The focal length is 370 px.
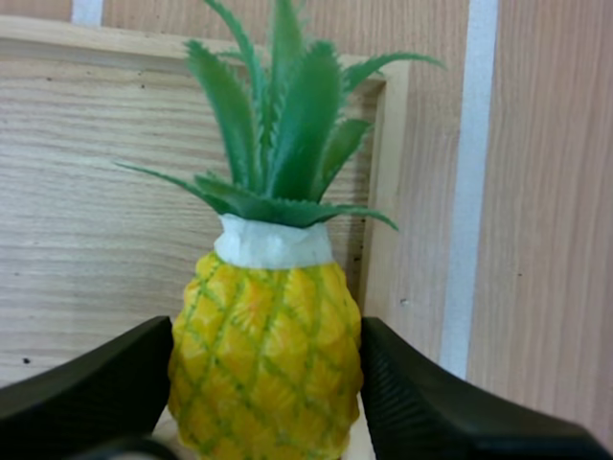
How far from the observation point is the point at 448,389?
0.072 meters

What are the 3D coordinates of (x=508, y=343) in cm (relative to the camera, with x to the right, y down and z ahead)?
(8.4, 4.6, 15.4)

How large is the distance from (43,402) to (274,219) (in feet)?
0.189

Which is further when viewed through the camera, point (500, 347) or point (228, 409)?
point (500, 347)

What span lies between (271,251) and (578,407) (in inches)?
6.08

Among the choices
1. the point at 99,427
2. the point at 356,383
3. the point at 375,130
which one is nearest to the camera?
the point at 99,427

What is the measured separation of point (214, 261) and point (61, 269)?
8.7 centimetres

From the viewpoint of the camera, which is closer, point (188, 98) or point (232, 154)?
point (232, 154)

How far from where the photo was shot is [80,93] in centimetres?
14.2

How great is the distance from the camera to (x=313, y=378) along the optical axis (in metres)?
0.089

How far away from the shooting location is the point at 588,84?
153 mm

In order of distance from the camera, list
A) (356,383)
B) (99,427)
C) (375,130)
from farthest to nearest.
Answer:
(375,130), (356,383), (99,427)

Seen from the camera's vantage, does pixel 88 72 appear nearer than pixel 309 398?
No

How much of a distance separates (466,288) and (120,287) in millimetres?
140

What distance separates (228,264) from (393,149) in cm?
7.2

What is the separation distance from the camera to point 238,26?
148 mm

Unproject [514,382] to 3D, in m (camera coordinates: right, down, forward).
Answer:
(0.087, 0.063, 0.155)

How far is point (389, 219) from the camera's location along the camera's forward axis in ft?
0.428

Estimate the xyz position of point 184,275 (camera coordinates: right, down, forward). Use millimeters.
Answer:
(-49, 16, 144)

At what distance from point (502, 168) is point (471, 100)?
3.1 centimetres

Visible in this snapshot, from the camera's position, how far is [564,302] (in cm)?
15.4

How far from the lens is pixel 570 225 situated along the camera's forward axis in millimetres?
154

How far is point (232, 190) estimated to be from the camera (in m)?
0.087
